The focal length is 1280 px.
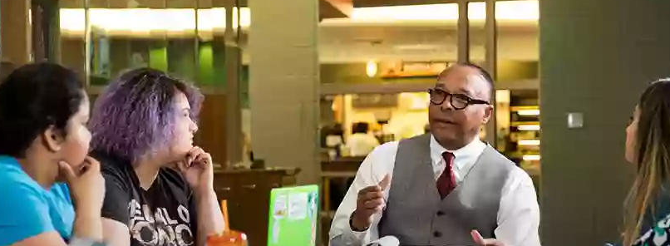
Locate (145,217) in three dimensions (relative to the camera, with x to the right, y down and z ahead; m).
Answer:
(-0.53, 0.26, 3.52)

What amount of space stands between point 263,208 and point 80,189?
450cm

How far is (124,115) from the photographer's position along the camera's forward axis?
11.7ft

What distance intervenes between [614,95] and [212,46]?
2.86 meters

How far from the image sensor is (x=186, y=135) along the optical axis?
3.66 m

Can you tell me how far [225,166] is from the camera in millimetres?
7957

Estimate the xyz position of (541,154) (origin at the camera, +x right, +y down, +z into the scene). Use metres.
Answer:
(1.43, 0.22, 8.97)

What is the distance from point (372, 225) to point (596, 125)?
511 centimetres

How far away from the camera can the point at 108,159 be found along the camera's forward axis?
3533 mm

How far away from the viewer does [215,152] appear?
784cm

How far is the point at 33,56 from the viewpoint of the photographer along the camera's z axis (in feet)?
16.7

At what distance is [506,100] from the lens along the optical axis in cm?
1255

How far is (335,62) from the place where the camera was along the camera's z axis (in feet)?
43.7

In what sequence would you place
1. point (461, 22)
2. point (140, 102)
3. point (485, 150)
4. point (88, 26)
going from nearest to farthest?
point (140, 102) < point (485, 150) < point (88, 26) < point (461, 22)

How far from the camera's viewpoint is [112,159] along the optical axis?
354cm

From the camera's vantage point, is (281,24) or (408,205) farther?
(281,24)

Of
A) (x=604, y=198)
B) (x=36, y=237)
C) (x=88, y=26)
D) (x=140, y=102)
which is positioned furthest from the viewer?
(x=604, y=198)

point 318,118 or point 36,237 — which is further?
point 318,118

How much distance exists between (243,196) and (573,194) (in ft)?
8.39

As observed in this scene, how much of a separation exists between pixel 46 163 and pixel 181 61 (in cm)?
433

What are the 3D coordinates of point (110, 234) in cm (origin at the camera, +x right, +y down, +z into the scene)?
(-58, 29, 328)

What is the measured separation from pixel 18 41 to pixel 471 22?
816 cm
